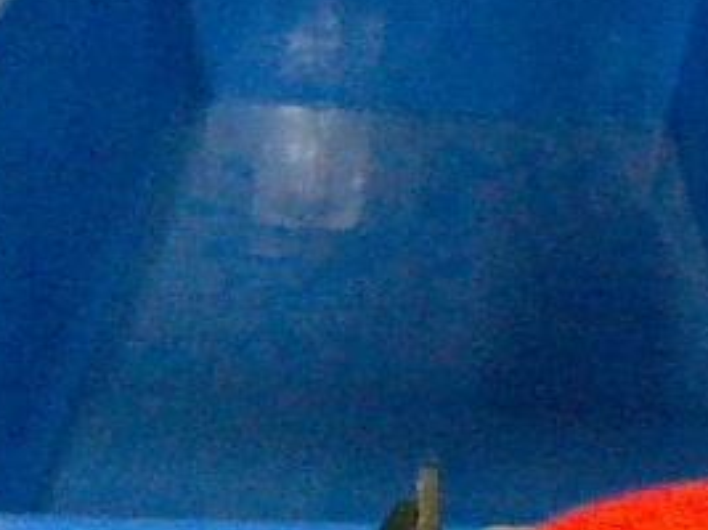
- Which lies at a shorter distance from the camera: point (706, 200) or point (192, 25)? Reply in plain English.
- Between point (192, 25) and point (706, 200), the nearer to the camera turns out to be point (706, 200).
- Estimate the real-world distance between point (224, 324) and point (544, 123). Use centimetres. Reply in plain English.
- Point (224, 324) and point (544, 123) are 25.9 centimetres apart.
- how far away is point (595, 361) from point (192, 25)
Use centimetres. Reply in plain English.
- The real-world distance between point (192, 25) and point (595, 361) is approximately 32.4 centimetres.
- Of the two, point (595, 361) and point (544, 123), which one is farther back? Reply in plain English.
- In this photo, of point (595, 361) and point (544, 123), the more distant one is point (544, 123).
- How far from point (706, 200) is point (414, 165) (centimetres)? Reply in plain English.
- The real-world distance between point (414, 165) and point (706, 200) is approximately 17.2 centimetres.
- Is point (224, 324) farther from the camera than point (587, 176), or is it the other way around? Reply in plain English.
- In terms of distance to the camera, between point (224, 324) and point (587, 176) the larger belongs to point (587, 176).
- How far does the camera sit from point (414, 165) (centimetres)? Reply in plain English.
- Measured from the camera, point (414, 165) is 63.8 centimetres away.
